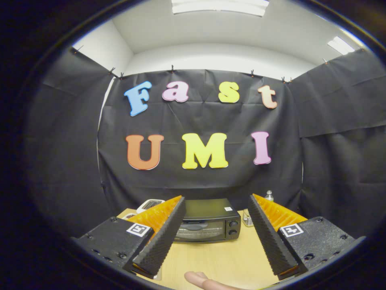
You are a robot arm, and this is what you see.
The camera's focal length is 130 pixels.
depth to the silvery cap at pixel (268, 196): 60.7 cm.
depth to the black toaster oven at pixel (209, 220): 42.0 cm.
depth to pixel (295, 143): 93.7 cm.
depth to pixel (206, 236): 41.9 cm.
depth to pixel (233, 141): 102.0 cm.
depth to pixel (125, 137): 102.3 cm.
